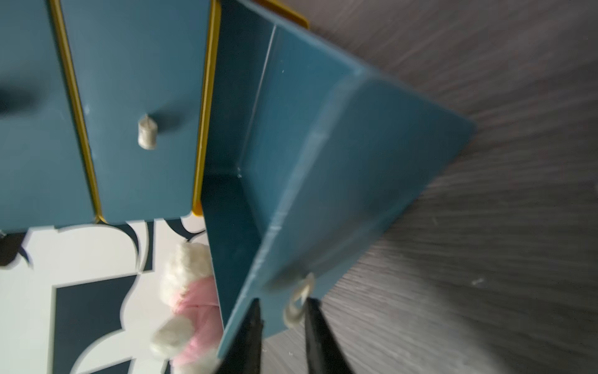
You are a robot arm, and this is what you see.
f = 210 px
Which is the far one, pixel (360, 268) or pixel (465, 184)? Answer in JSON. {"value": "pixel (360, 268)"}
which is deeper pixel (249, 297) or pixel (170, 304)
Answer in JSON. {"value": "pixel (170, 304)"}
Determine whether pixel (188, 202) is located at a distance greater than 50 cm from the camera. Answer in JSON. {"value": false}
